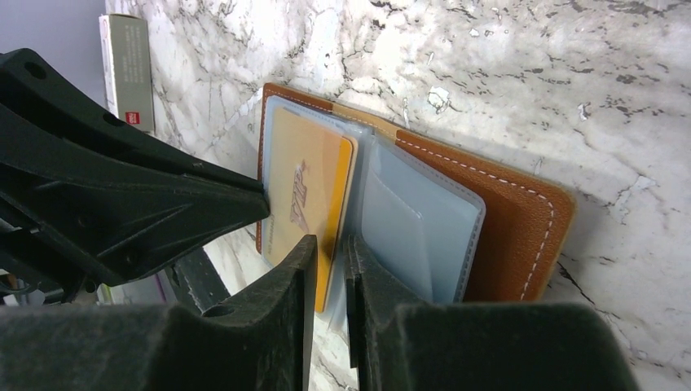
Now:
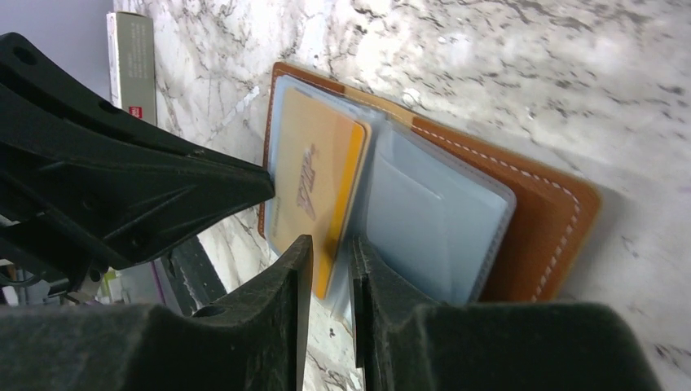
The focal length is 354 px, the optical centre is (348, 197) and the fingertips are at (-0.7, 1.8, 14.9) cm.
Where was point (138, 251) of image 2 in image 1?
[132, 268]
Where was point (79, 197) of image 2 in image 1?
[74, 214]
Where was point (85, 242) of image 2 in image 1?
[79, 259]
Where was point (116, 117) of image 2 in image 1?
[119, 129]
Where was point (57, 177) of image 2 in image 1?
[53, 196]
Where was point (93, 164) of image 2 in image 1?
[89, 184]
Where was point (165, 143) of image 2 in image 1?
[163, 155]
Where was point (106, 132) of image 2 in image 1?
[104, 151]
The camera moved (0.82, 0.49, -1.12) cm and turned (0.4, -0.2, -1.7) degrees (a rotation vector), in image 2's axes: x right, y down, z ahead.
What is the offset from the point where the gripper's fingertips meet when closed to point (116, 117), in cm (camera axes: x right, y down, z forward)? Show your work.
Match in image 1: (119, 129)
Lens distortion: small
Corrected for the turn = (119, 129) rotated by (-0.4, 0.2, 1.7) degrees = (123, 125)
Shift in y = 125 − 117 = 8 px, too small to triangulate
Estimated depth ≈ 15.7 cm
Right of the camera = (x − centre x) × depth / focal length = (116 − 348) × 15.7 / 354 = -10.3 cm
Down from the camera = (y − centre y) × depth / focal length = (117 − 197) × 15.7 / 354 = -3.5 cm
From the fingertips = (right, down, depth) − fingertips = (-10.3, -3.5, 15.7) − (-0.7, 1.8, 14.9) = (-9.6, -5.3, 0.8) cm
Would the fingertips close on that exact spot? no
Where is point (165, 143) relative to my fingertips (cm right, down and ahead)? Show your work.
Match in image 1: (163, 155)
Lens distortion: small
Corrected for the turn = (163, 155) rotated by (-0.4, 0.2, 1.7) degrees = (166, 152)
Shift in y = 152 − 143 = 9 px, too small to triangulate
Estimated depth ≈ 16.3 cm
Right of the camera = (x − centre x) × depth / focal length = (165 − 348) × 16.3 / 354 = -8.4 cm
Down from the camera = (y − centre y) × depth / focal length = (143 − 197) × 16.3 / 354 = -2.5 cm
From the fingertips = (right, down, depth) − fingertips = (-8.4, -2.5, 16.3) − (-0.7, 1.8, 14.9) = (-7.7, -4.3, 1.4) cm
Would the fingertips close on that exact spot? no
